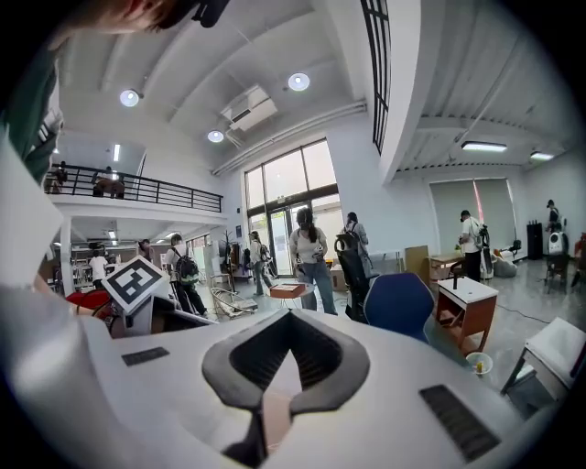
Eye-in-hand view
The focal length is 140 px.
Which object has the greater depth, the spot at pixel (194, 223) or the spot at pixel (250, 297)?
the spot at pixel (194, 223)
Estimate the camera's range to the spot at pixel (323, 152). Round it.
3.8m
Tell me how far into the scene the spot at pixel (171, 190) sits, measured from the camera. Round it.
3.5m
